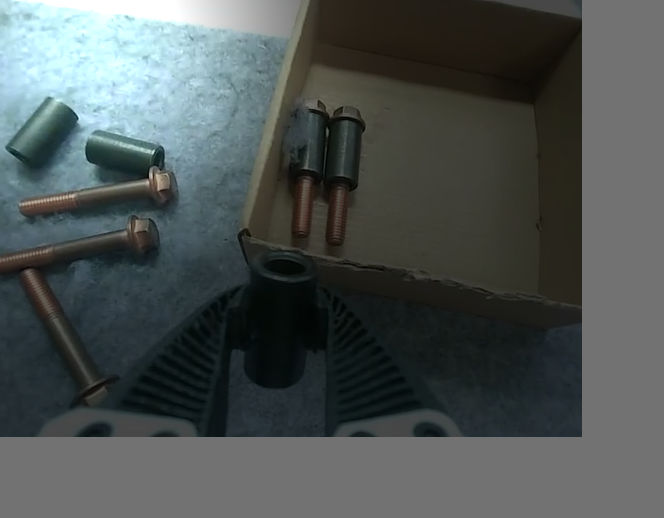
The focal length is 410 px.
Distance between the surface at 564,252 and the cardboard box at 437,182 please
about 0.067 m
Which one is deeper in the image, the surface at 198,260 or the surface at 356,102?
the surface at 356,102
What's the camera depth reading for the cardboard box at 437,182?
about 0.222 m
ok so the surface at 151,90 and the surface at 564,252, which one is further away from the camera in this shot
the surface at 151,90
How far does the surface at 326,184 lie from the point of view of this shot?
about 0.207 m
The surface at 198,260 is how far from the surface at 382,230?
about 0.093 m
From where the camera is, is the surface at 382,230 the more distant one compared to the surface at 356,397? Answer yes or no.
yes
